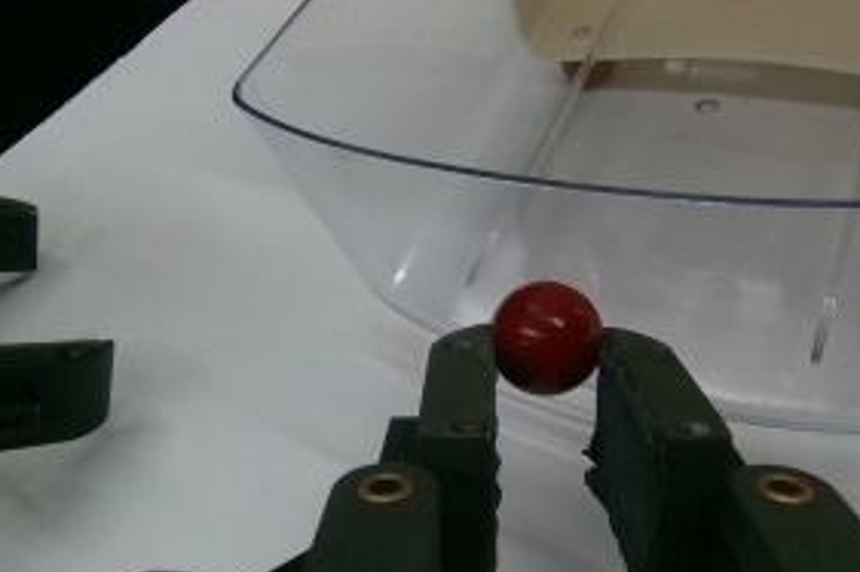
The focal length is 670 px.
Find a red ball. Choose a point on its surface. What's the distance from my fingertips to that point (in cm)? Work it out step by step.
Where the fingertips would meet: at (544, 380), depth ~ 11.2 cm
Red ball: at (546, 338), depth ~ 10.0 cm
Ahead = object depth - fingertip depth = 10.0 - 11.2 = -1.2 cm
Right of the fingertips ~ -0.1 cm
Down from the fingertips ~ -0.7 cm
Straight-line distance = sqrt(ahead**2 + right**2 + down**2) = sqrt((-1.2)**2 + (-0.1)**2 + (-0.7)**2) = 1.4 cm
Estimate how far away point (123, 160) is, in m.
0.260
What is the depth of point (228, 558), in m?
0.147
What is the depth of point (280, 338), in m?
0.183
